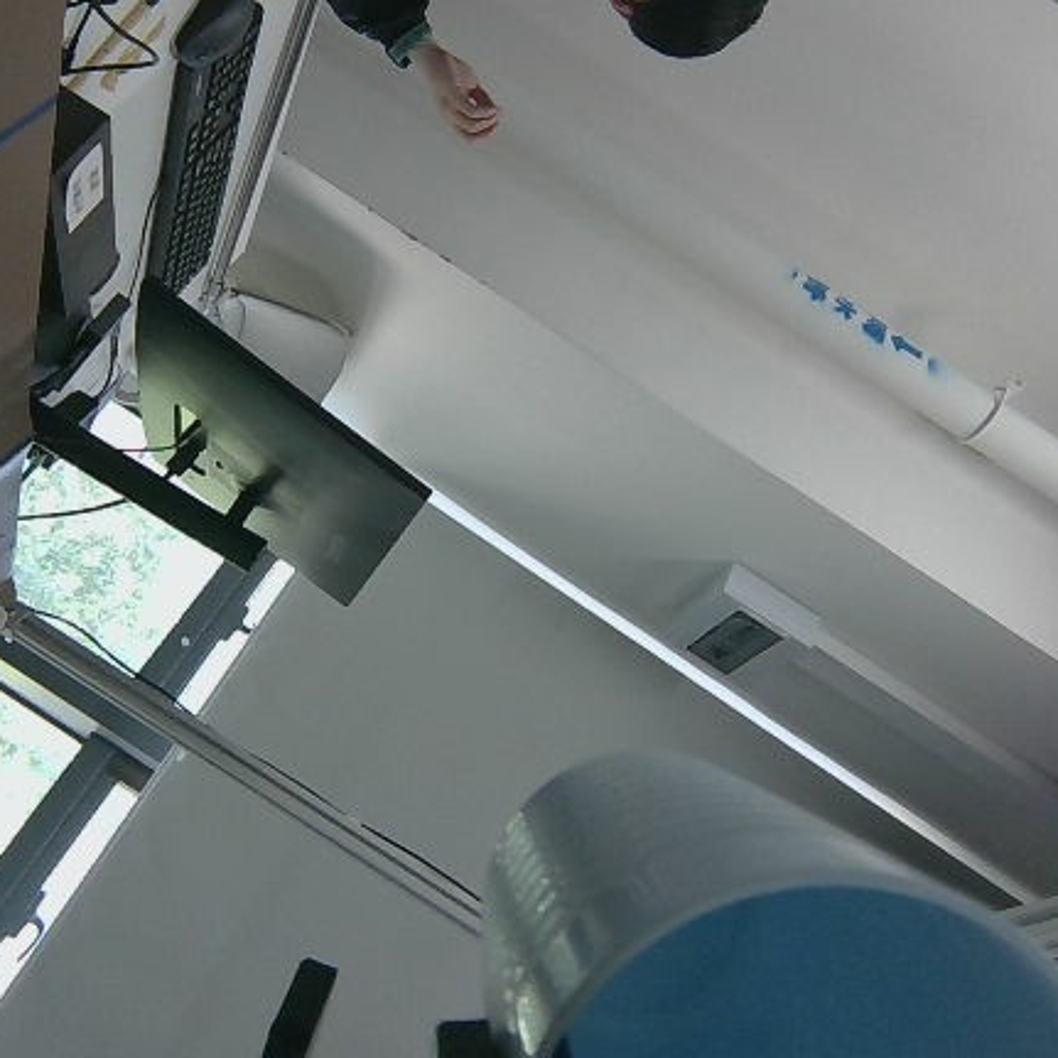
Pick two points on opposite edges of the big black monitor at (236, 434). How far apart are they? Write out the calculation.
Actual size ≈ 31.0 cm
Edge pixels: (138, 360), (387, 549)
Size in pixels = sqrt((387 - 138)^2 + (549 - 360)^2) = 313 px
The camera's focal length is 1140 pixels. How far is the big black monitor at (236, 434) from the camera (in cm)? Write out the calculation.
Depth = focal length * actual size / size in pixels = 1140 * 31.0 / 313 = 112.9 cm
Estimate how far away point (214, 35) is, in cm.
111.6
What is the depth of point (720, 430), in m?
2.373
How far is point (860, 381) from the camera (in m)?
2.534
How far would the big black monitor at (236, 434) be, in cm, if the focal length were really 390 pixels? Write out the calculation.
Depth = focal length * actual size / size in pixels = 390 * 31.0 / 313 = 38.6 cm
